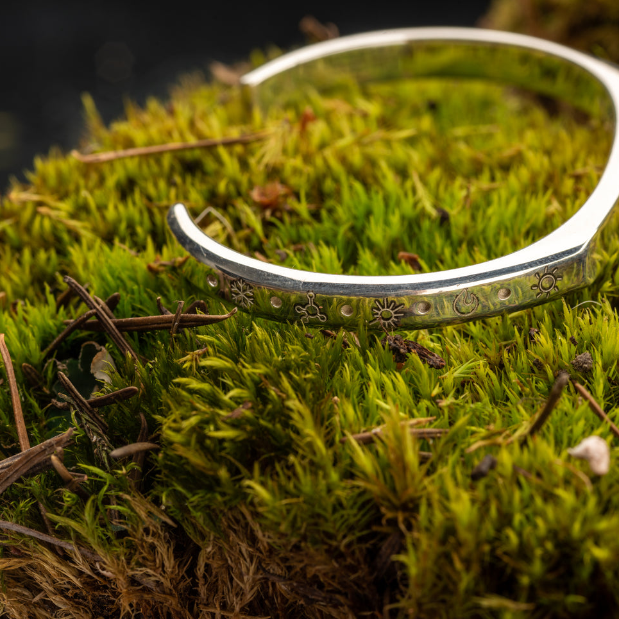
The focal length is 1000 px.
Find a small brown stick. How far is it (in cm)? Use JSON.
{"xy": [169, 148], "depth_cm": 15.1}
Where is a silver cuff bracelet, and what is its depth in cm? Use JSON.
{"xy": [453, 283], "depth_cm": 11.3}
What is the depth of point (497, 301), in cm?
11.6
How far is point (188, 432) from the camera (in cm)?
10.6
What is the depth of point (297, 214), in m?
0.142
